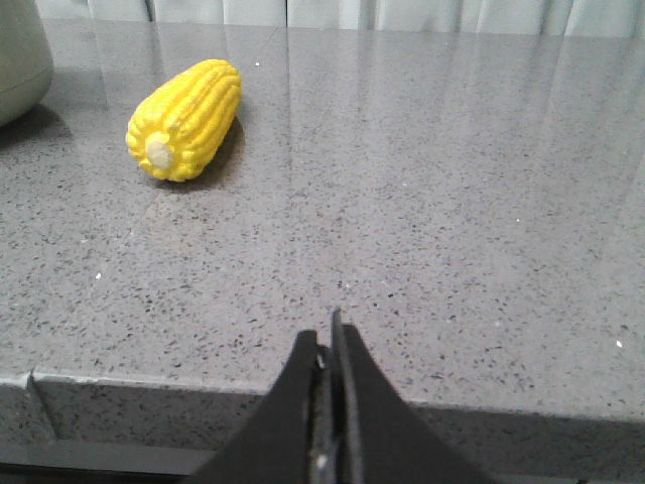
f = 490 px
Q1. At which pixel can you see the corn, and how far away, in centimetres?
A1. [187, 119], 29 centimetres

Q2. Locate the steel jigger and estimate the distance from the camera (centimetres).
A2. not found

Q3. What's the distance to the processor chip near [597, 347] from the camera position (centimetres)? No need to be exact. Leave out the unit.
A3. processor chip not found

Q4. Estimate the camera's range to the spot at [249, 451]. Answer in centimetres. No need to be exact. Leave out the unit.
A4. 7

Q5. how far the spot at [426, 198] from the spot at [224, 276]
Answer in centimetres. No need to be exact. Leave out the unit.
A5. 13

